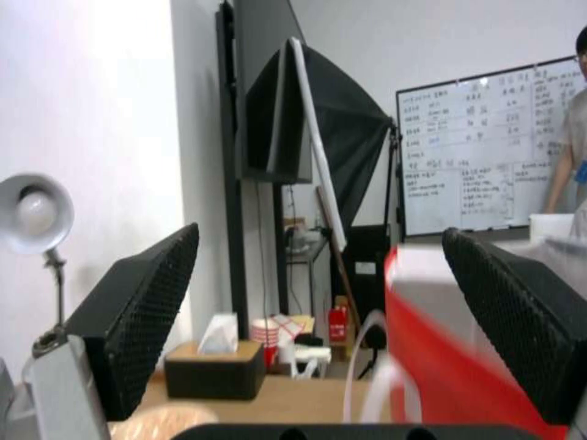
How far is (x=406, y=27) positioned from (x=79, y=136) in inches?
91.58

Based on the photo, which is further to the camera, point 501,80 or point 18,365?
point 501,80

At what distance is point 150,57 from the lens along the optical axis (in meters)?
0.795

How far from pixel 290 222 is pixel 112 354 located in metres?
2.093

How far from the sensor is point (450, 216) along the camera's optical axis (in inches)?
90.18

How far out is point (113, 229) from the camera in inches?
34.23

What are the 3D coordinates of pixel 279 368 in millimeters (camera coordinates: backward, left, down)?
(-1134, 64, 428)

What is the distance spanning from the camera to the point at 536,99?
6.783ft

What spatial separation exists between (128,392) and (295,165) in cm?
113.1

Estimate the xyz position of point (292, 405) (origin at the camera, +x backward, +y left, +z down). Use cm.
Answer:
(-66.7, 0.7, 31.4)

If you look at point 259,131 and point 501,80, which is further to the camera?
point 501,80

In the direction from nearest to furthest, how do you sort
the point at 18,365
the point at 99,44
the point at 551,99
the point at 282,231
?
the point at 99,44 < the point at 18,365 < the point at 282,231 < the point at 551,99

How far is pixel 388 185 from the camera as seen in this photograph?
2.436 m

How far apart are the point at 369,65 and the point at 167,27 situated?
1.993m

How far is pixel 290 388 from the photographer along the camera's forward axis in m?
0.726

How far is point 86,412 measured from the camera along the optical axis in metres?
0.061

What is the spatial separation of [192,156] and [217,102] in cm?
20.4

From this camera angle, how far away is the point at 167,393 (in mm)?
746

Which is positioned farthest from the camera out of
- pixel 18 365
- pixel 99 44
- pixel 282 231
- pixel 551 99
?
pixel 551 99

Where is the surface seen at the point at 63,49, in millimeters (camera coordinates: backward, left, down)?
(-860, 686, -378)

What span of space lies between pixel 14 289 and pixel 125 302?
128.1cm

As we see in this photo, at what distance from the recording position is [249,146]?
778 millimetres

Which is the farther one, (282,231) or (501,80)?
(501,80)
